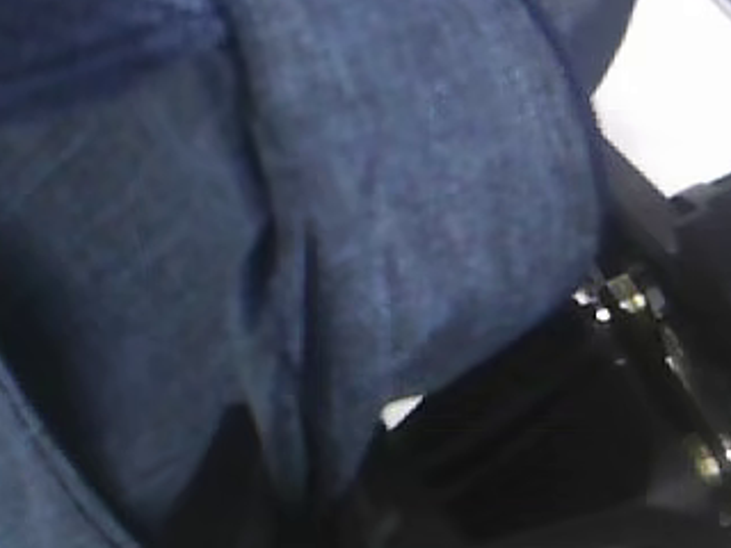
How far off is pixel (346, 469) from whoever took this picture? No need to be exact. -> roughly 10 centimetres
depth from camera for pixel (282, 99)
No need to be exact. -> roughly 9 centimetres
In three-dimensional space, how far apart are pixel (302, 81) and pixel (314, 510)? No need to be exact. -> roughly 4 centimetres
I need to know if pixel (314, 510) is closer than 14 centimetres to the camera. -> yep
How far is pixel (282, 99) from pixel (346, 469)? No need to be exact. -> roughly 3 centimetres
Can you tell how far pixel (183, 524) is from the camera? No need to be exact. -> roughly 9 centimetres
Estimate depth: pixel (366, 361). No need to be exact. -> roughly 10 centimetres
i need the depth for pixel (302, 81)
No need to be exact. -> roughly 9 centimetres
